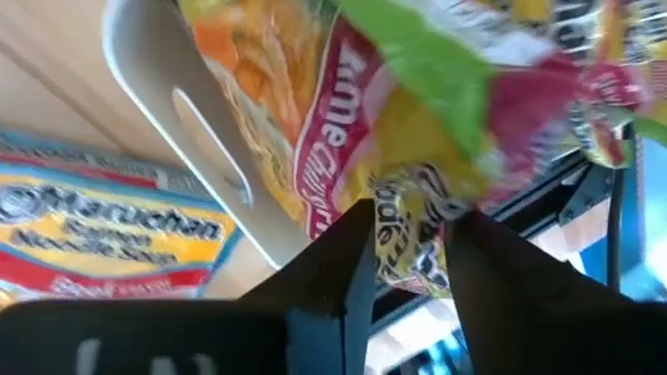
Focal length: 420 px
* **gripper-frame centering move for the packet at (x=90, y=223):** Left by 5.7 inches, down by 1.8 inches.
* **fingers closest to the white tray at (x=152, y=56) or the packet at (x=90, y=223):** The white tray.
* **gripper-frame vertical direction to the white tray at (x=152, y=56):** Up.
